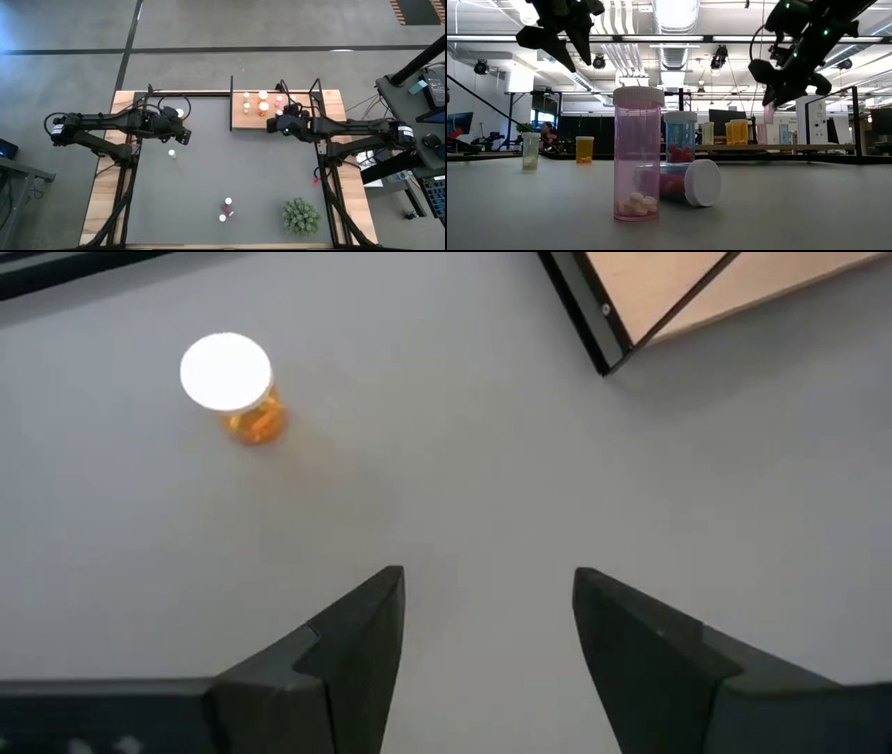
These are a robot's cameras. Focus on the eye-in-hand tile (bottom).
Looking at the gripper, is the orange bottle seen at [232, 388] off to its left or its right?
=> left
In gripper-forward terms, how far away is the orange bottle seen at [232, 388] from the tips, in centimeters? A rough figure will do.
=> 15 centimeters
